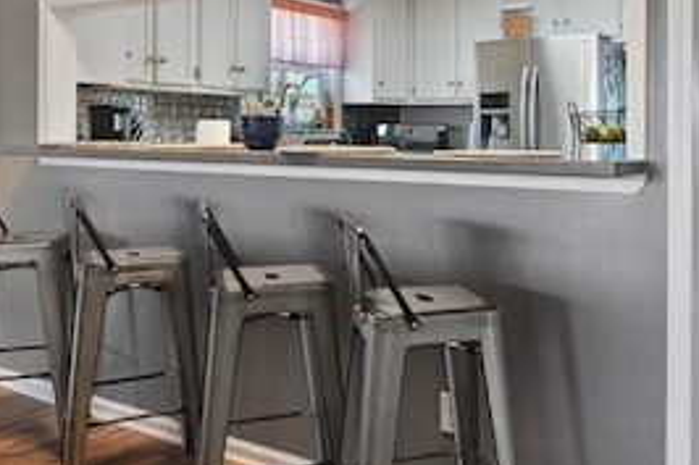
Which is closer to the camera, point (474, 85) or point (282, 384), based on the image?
point (282, 384)

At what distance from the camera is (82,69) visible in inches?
146

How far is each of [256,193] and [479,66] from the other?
121 inches

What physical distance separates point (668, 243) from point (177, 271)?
1.54m

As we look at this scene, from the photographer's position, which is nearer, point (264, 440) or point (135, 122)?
point (264, 440)

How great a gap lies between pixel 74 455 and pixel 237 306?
796mm

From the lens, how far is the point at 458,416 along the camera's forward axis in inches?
84.3

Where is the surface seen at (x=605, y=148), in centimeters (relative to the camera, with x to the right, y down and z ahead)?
(66, -21, 198)

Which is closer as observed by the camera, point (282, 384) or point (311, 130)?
point (282, 384)

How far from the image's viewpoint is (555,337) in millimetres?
2076

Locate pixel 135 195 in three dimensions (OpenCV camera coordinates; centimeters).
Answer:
(-77, -15, 319)

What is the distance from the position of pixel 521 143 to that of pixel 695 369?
335 centimetres

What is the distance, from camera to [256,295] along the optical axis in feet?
7.01

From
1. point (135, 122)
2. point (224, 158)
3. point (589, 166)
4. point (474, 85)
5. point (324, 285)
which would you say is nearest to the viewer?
point (589, 166)

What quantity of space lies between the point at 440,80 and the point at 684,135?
4.14 meters

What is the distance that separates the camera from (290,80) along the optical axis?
18.4 ft

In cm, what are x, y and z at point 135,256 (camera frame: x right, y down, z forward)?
(-65, 6, 272)

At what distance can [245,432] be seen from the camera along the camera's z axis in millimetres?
2955

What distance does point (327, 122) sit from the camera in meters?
6.05

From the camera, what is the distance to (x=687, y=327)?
5.98 feet

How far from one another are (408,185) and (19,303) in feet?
7.18

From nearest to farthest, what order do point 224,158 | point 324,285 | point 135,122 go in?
1. point 324,285
2. point 224,158
3. point 135,122

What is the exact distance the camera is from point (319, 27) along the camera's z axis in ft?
19.2
